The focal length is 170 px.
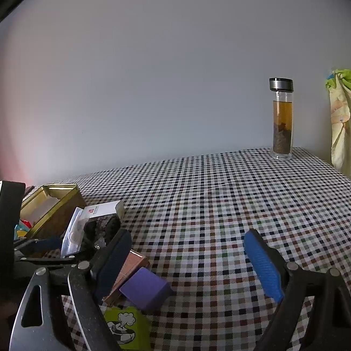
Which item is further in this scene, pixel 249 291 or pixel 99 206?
pixel 99 206

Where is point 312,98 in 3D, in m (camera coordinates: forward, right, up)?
(0.354, 0.433, 0.260)

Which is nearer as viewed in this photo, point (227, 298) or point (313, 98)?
point (227, 298)

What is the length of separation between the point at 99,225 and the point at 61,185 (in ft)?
0.687

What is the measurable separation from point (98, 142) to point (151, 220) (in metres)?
0.354

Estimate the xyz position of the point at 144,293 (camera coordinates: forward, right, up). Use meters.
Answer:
(0.122, -0.031, -0.108)

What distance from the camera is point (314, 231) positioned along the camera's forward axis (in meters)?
0.155

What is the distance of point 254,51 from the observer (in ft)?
1.075

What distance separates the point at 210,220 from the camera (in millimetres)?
227

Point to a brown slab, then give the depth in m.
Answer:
(131,264), 0.157 m

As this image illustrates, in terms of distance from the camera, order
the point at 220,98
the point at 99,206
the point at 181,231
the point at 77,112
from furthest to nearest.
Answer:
the point at 77,112 > the point at 220,98 > the point at 99,206 > the point at 181,231

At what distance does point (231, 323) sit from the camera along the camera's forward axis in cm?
9.5

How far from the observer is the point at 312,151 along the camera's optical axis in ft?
1.387

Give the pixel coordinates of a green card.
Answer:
[125, 324]

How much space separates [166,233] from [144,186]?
157mm

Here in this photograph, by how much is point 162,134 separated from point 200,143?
0.365 ft

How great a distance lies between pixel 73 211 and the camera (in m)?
0.281

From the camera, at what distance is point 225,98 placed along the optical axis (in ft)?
1.315

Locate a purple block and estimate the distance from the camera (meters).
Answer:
[144, 289], 0.127 meters

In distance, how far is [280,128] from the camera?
0.342 m
